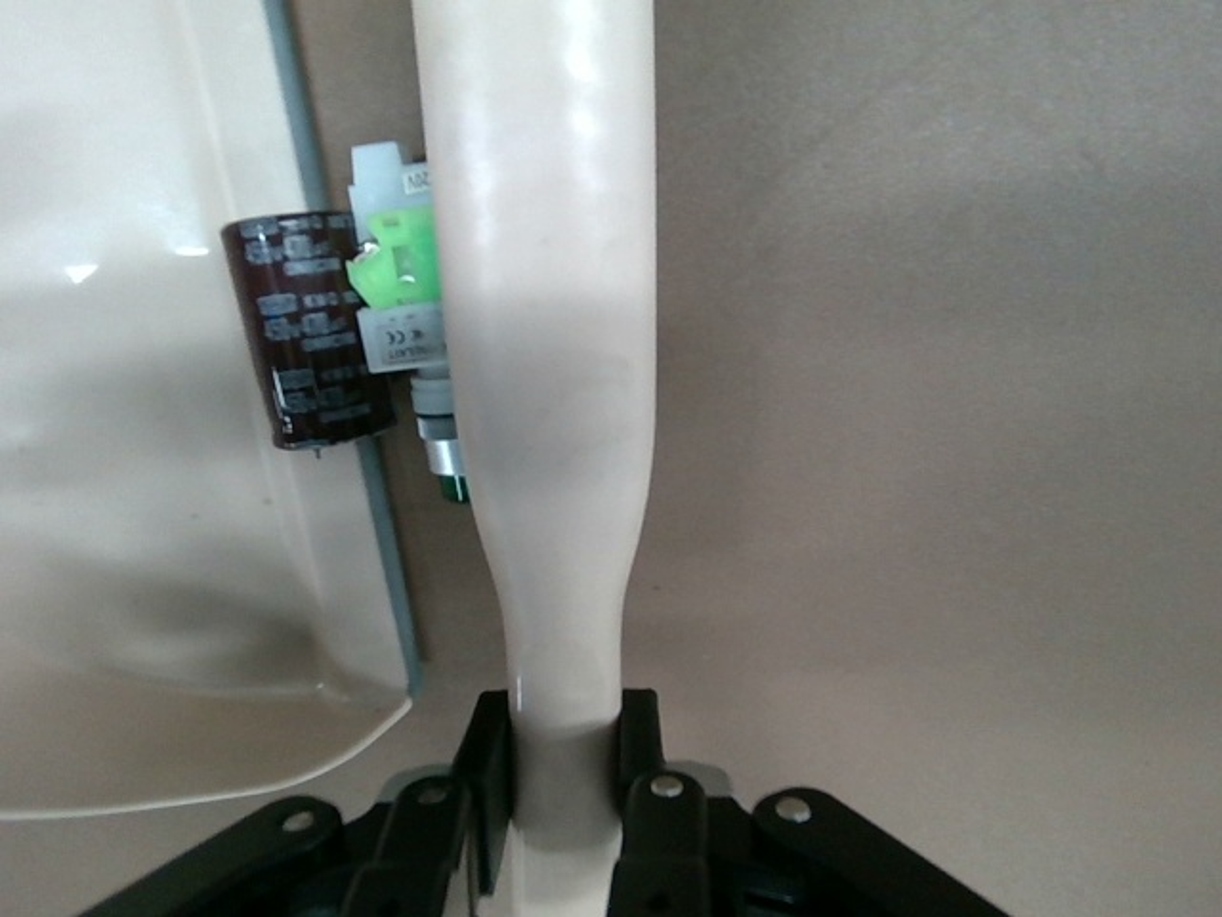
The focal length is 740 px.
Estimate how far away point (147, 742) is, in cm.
20.6
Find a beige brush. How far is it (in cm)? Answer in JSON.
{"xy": [545, 383], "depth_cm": 13.0}
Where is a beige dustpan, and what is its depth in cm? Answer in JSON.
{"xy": [134, 480], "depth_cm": 20.8}
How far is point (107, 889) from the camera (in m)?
0.261
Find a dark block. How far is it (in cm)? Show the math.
Pixel: (308, 352)
Edges: (283, 214), (333, 444)
Span in the image = √((333 − 283)² + (444 − 214)²) = 235 px
Physical span ≈ 5.3 cm
Depth = focal length × physical span / span in the image = 740 × 5.3 / 235 = 16.7 cm
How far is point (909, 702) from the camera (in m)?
0.212
